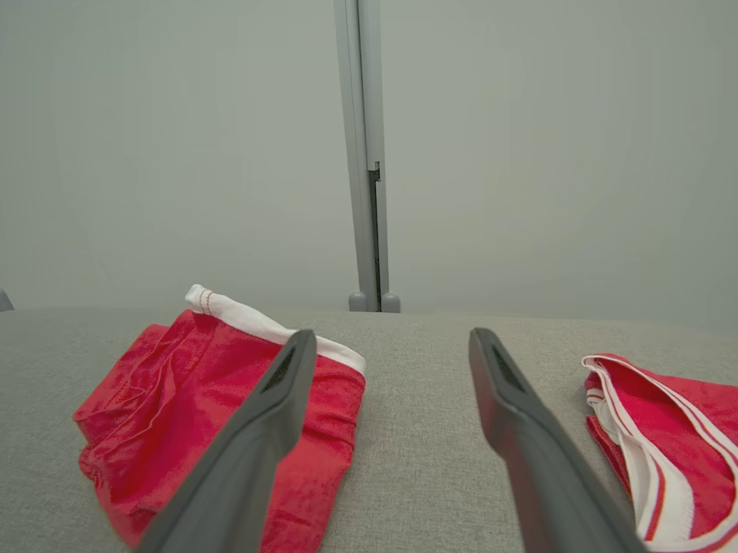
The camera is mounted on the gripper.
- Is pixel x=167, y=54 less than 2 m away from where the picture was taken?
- yes
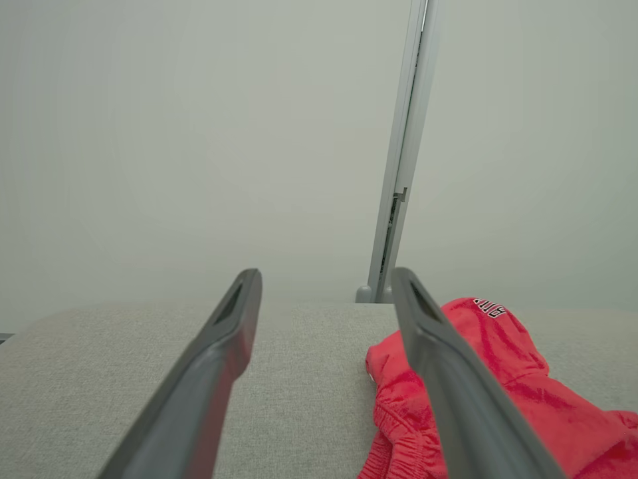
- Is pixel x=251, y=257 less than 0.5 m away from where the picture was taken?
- no
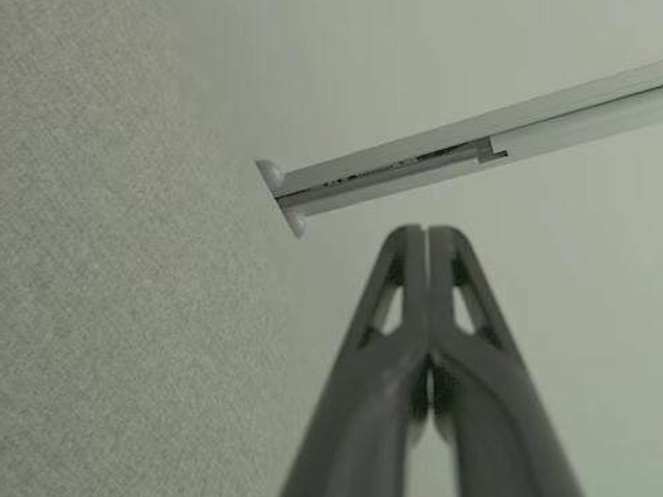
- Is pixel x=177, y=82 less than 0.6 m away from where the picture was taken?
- yes
